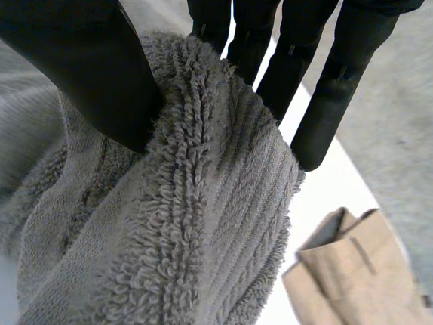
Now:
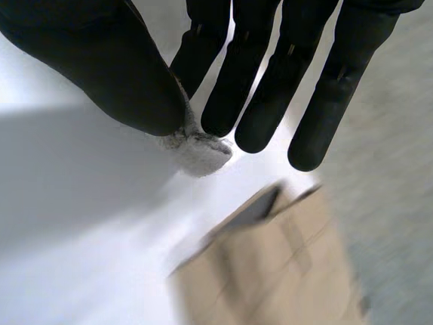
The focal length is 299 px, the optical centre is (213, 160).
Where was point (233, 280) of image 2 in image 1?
[321, 280]
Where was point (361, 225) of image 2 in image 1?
[426, 234]
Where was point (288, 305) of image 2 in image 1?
[364, 297]
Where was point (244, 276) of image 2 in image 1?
[329, 277]
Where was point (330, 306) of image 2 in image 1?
[397, 299]
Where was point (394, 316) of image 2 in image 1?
out of view
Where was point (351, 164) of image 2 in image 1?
[407, 179]
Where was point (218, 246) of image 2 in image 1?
[307, 258]
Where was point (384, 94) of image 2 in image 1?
[428, 116]
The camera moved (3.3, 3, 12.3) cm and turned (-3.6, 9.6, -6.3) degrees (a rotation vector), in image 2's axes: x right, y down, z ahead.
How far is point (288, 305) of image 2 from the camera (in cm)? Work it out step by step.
Match in image 1: (364, 297)
Lens distortion: small
With the camera's turn undone = (364, 297) rotated by (3.6, -9.6, 6.3) degrees = (289, 279)
Parallax in y = 279 − 305 = -26 px
Pixels from centre = 279 − 160 = 119 px
Depth = (focal length × move down − pixels from centre × move ahead) ÷ parallax = (299 × 3 − 119 × 12.3) ÷ (-26) = (897 − 1463.7) ÷ (-26) = -566.7 ÷ (-26) = 21.8 cm
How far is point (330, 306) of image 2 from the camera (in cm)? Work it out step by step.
Match in image 1: (397, 299)
Lens distortion: small
With the camera's turn undone = (397, 299) rotated by (3.6, -9.6, 6.3) degrees = (317, 282)
Parallax in y = 282 − 306 = -24 px
Pixels from centre = 282 − 160 = 122 px
Depth = (focal length × move down − pixels from centre × move ahead) ÷ parallax = (299 × 3 − 122 × 12.3) ÷ (-24) = (897 − 1500.6) ÷ (-24) = -603.6 ÷ (-24) = 25.2 cm
